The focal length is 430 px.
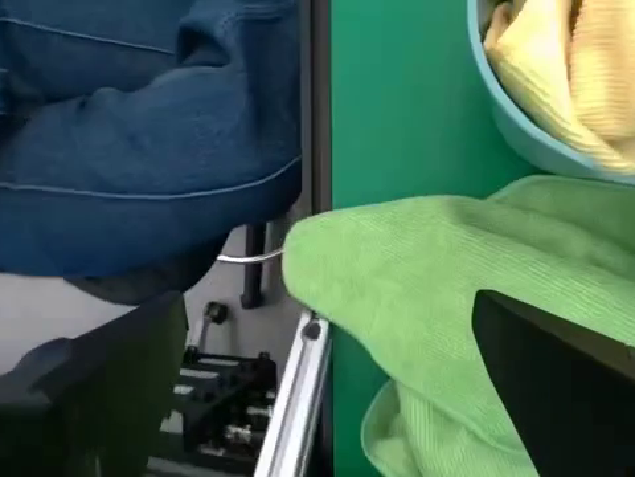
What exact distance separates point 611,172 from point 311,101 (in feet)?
0.568

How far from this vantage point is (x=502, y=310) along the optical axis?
0.327 ft

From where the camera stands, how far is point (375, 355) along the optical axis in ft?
0.757

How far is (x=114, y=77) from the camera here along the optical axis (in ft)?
1.313

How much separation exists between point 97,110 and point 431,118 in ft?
0.935

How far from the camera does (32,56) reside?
15.49 inches

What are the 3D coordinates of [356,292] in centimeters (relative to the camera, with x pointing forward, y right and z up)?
(24.0, 2.1, -3.0)

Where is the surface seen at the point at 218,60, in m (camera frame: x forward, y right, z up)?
(0.309, -0.072, 0.130)

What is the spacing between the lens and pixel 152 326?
0.082 metres

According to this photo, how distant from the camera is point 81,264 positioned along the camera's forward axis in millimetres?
408

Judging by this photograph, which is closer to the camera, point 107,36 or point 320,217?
point 320,217

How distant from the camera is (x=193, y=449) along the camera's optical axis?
0.283 meters

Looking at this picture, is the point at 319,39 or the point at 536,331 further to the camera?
the point at 319,39

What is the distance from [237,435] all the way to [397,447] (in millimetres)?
120

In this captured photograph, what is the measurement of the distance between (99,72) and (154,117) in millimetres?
123

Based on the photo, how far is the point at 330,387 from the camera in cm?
25.4

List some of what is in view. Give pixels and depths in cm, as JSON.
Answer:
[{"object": "green towel", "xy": [470, 277], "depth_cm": 21.2}]

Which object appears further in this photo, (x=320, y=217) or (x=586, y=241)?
(x=320, y=217)
